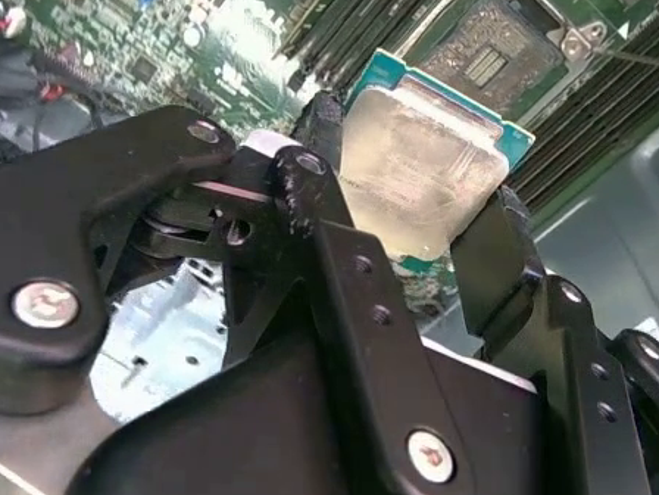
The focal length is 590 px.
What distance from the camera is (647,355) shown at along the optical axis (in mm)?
106

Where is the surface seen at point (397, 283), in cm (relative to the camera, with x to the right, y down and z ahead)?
(1.0, 0.5, 8.7)

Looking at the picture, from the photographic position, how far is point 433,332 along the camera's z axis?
0.36 metres

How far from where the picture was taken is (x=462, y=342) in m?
0.33

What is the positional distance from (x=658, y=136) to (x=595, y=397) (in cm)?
25.1

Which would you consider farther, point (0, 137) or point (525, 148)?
point (0, 137)

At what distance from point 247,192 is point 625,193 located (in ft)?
0.79

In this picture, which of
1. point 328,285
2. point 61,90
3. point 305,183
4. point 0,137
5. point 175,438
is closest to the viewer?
point 175,438

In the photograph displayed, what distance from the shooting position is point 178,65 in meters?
0.30

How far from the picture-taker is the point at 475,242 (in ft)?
0.48

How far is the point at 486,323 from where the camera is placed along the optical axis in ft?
0.42

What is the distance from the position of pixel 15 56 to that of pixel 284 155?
257 millimetres

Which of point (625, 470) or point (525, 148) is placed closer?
point (625, 470)

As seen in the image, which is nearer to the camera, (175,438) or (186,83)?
(175,438)

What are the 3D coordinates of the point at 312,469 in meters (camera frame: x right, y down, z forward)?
(-0.002, 0.024, 0.064)

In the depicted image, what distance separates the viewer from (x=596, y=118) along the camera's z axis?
0.28m

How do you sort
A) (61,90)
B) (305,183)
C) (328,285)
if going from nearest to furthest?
(328,285)
(305,183)
(61,90)

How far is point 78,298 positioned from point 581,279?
0.852 feet

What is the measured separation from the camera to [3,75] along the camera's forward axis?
1.004 feet

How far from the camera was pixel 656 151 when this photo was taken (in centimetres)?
28.3

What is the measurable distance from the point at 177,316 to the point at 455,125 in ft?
0.63

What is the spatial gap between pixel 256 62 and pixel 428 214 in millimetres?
176

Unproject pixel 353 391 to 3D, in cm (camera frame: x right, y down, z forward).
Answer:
(0.3, 1.6, 6.7)
